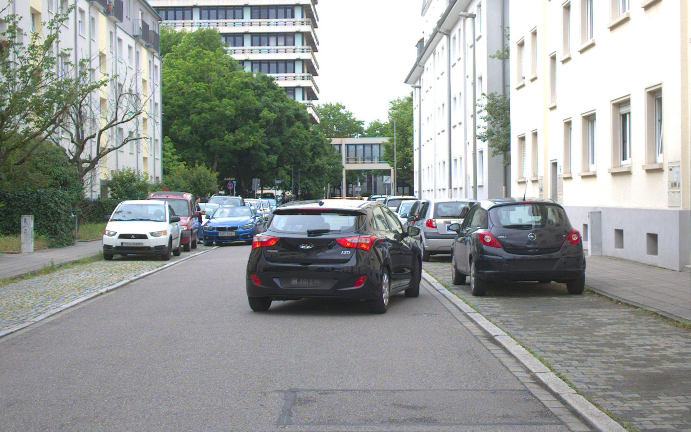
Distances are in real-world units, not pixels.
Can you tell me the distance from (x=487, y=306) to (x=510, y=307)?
1.09ft

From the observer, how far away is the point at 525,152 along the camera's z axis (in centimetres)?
4173

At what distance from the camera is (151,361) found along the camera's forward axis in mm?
11459

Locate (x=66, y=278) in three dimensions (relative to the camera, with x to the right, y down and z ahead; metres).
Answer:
(-5.24, 1.26, 23.41)

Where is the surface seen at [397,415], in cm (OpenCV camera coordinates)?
(37, 138, 841)

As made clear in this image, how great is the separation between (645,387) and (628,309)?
6492 millimetres

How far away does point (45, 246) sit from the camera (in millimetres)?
32909

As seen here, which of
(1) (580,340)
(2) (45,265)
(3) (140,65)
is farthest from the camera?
(3) (140,65)

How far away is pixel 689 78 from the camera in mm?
21246

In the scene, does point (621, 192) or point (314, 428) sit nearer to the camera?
point (314, 428)

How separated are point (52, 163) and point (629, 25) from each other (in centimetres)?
2241

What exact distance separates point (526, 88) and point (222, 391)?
108 feet

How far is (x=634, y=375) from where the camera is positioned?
33.9 feet

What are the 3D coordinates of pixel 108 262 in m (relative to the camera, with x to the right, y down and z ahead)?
(-5.50, 1.18, 28.88)

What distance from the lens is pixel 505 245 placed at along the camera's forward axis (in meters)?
18.1

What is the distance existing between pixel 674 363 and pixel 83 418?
212 inches

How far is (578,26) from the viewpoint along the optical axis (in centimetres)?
3285

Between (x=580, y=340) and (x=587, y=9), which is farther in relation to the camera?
(x=587, y=9)

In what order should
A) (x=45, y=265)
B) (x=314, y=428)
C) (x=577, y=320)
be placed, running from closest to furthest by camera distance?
(x=314, y=428) → (x=577, y=320) → (x=45, y=265)

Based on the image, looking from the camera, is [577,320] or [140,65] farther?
[140,65]

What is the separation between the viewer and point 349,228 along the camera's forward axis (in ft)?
50.3

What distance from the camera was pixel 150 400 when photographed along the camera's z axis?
916 cm

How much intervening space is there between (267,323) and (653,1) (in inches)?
491
